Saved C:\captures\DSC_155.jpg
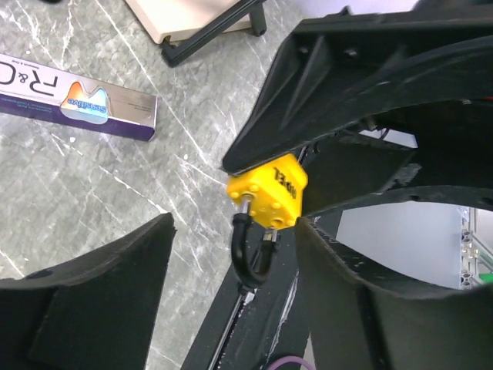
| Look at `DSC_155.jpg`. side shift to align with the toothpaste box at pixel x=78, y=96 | left 18.8 cm |
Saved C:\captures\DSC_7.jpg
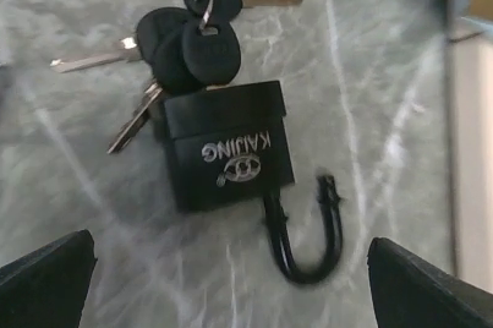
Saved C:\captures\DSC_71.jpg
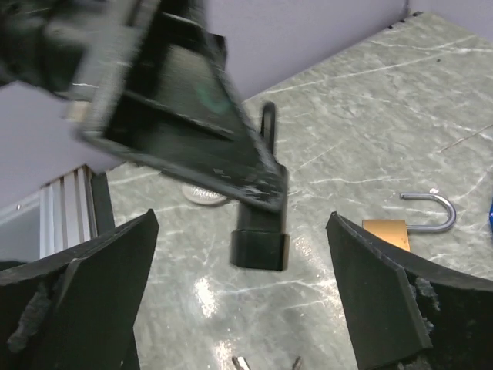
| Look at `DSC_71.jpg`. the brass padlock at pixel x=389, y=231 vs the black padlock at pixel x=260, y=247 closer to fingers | the black padlock |
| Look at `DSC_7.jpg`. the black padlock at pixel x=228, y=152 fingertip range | 5.7 cm |
